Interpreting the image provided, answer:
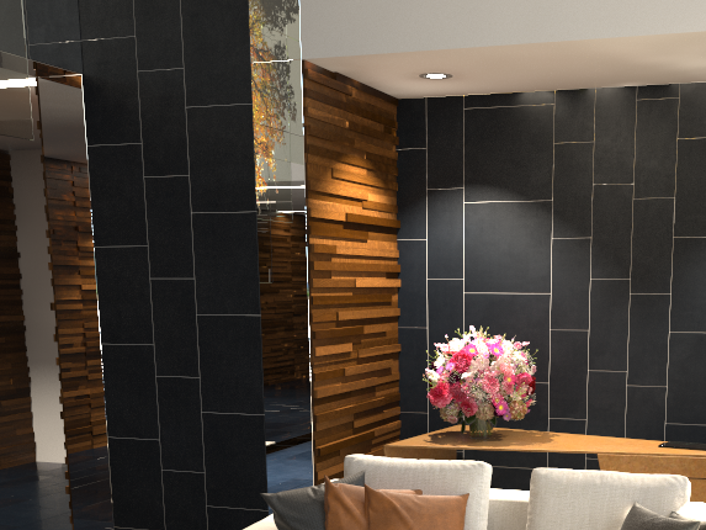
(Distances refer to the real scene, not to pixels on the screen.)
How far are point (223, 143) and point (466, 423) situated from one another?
2.04 meters

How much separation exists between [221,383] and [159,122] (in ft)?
4.81

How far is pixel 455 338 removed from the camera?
20.8 feet

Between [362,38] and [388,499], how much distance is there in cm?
252

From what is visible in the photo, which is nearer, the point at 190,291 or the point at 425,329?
the point at 190,291

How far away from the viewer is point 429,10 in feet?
18.8

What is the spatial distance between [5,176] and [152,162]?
4.30 m

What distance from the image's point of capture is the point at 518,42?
5.54m

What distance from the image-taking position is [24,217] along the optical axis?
10.3 meters

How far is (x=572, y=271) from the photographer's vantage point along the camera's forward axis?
6702mm

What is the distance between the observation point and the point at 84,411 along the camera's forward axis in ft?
21.7

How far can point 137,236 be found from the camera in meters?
6.44

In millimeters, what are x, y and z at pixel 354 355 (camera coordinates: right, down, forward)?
(5, 541, 6497)

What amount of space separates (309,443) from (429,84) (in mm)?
2248

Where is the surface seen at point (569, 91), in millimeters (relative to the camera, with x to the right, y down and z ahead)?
(1318, -1022, 6735)

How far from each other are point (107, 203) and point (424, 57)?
202 centimetres

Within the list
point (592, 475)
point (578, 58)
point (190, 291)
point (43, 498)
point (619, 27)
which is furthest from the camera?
point (43, 498)

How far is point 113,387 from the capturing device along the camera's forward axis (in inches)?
257

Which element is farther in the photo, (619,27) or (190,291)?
(190,291)

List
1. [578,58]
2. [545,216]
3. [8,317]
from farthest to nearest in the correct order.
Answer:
[8,317] → [545,216] → [578,58]

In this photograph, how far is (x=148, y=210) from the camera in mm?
6412

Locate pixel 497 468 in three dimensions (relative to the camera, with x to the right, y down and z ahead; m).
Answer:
(0.94, 1.32, 6.87)

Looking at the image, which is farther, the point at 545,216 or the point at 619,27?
the point at 545,216
